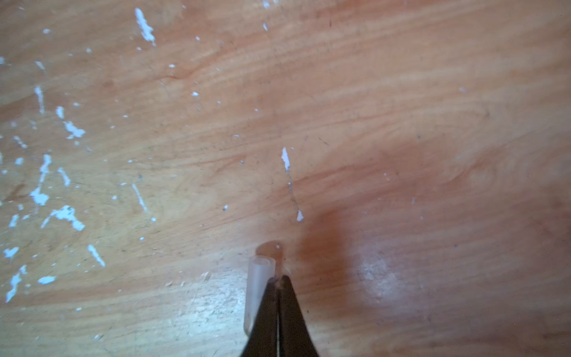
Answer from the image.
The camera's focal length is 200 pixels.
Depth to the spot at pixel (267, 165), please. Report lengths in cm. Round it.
12 cm or so.
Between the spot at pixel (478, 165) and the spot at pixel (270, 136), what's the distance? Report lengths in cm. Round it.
11 cm
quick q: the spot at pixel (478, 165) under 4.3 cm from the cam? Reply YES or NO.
NO.
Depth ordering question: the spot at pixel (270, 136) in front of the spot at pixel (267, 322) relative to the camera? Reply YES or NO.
NO.
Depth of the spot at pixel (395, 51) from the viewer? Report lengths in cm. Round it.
It's 11 cm away.
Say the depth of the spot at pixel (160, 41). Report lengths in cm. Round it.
14 cm.
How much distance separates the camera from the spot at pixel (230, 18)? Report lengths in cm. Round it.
13 cm or so.
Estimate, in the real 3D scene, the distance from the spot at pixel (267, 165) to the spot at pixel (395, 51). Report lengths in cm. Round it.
About 10 cm.
